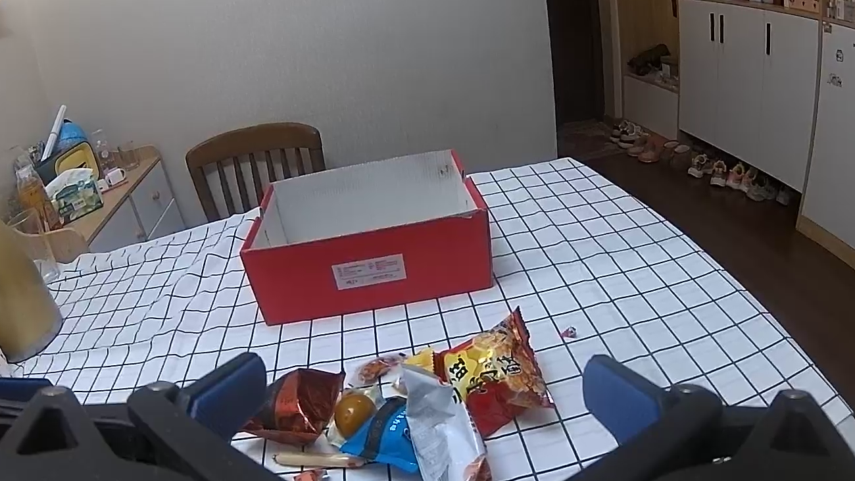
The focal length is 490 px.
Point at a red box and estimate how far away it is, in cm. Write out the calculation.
Position in the image: (398, 230)
Endpoints: (242, 258), (488, 215)
Size in the image = sqrt((488 - 242)^2 + (258 - 215)^2) = 250 px
Real size ≈ 27.5 cm
Depth = focal length * real size / size in the image = 490 * 27.5 / 250 = 53.9 cm
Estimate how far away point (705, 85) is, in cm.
222.2
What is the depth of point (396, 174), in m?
0.71
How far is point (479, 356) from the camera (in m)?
0.40
